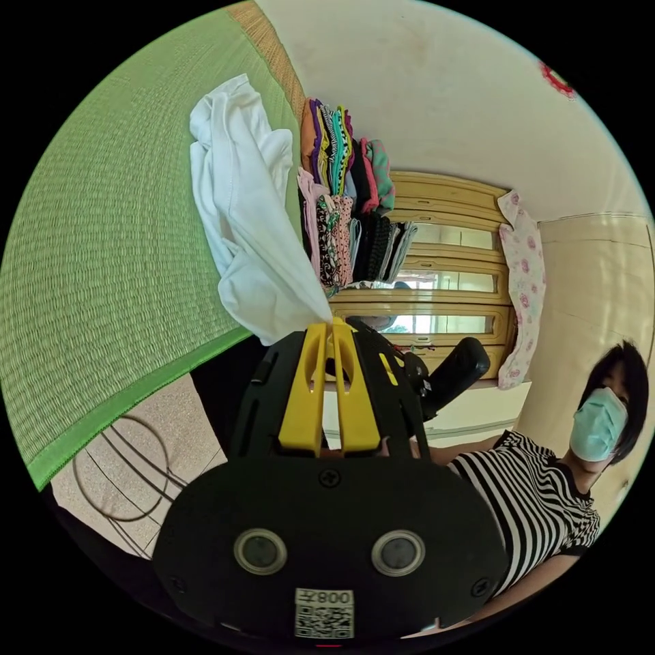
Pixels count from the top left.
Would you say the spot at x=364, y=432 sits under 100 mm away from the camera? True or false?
true
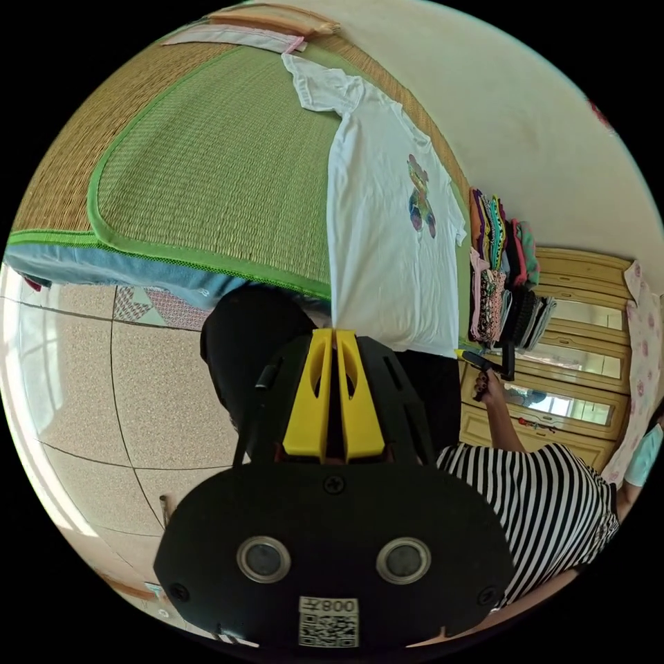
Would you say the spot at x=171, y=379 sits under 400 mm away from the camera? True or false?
false
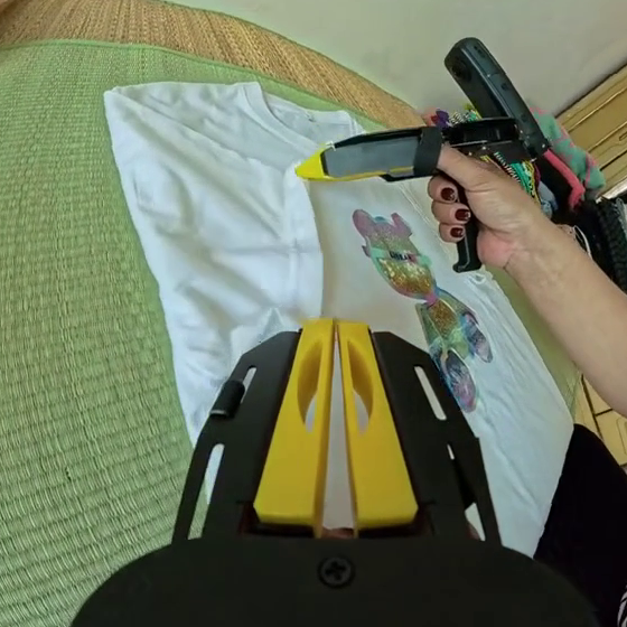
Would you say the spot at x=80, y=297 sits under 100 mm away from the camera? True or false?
false
